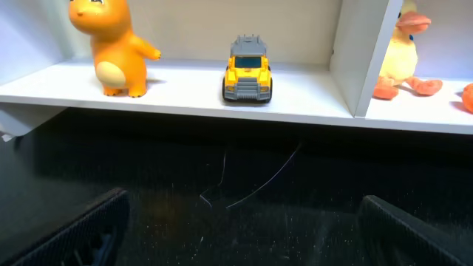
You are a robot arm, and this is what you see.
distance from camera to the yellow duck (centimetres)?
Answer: About 31.6 cm
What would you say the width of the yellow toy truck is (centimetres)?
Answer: About 5.2 cm
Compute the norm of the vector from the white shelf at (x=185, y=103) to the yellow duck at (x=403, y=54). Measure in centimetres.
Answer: About 29.7 cm
